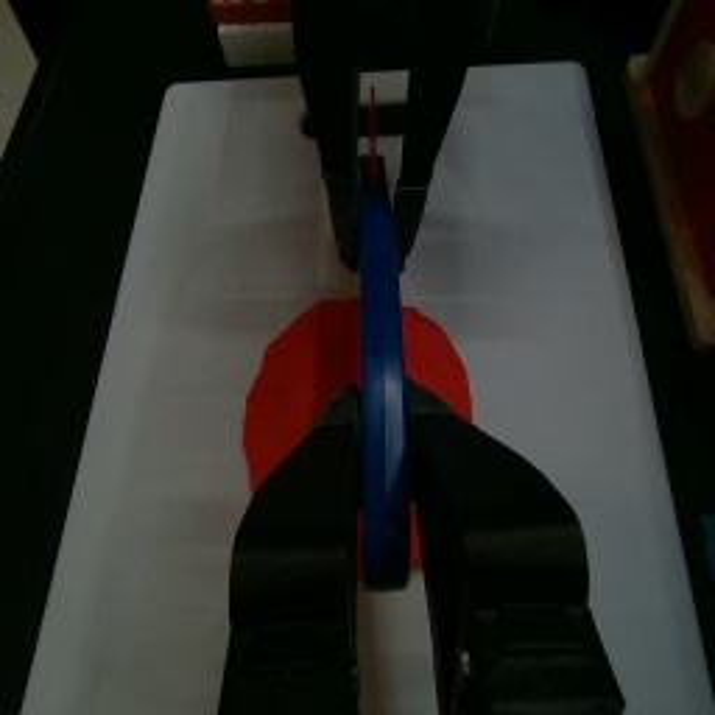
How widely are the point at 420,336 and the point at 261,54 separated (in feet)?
0.66

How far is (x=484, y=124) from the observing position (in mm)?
272

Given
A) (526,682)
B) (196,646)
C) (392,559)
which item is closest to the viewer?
(526,682)

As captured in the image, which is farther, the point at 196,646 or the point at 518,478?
the point at 196,646

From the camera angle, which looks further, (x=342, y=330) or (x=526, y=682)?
(x=342, y=330)

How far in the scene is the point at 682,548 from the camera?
17.6cm

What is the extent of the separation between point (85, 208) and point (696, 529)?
1.133 feet

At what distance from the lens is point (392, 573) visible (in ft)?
0.35

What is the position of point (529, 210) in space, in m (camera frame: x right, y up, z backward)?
(0.096, 0.062, -0.243)

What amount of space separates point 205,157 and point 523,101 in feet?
0.67

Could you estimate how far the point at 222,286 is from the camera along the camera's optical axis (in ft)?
0.79

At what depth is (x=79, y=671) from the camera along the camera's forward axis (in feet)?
0.58

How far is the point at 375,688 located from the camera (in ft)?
0.54

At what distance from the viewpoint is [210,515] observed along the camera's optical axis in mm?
196

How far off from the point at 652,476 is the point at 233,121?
280mm

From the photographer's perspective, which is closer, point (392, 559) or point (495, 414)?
point (392, 559)

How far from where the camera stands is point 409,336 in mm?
214

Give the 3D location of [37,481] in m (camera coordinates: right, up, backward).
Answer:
(-0.153, -0.044, -0.207)

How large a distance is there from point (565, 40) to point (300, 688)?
0.34 m

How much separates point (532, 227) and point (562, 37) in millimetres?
133

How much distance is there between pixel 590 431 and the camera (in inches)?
7.71

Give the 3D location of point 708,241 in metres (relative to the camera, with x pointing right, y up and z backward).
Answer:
(0.166, 0.042, -0.205)

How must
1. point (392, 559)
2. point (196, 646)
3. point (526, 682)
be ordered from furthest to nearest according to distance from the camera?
point (196, 646)
point (392, 559)
point (526, 682)
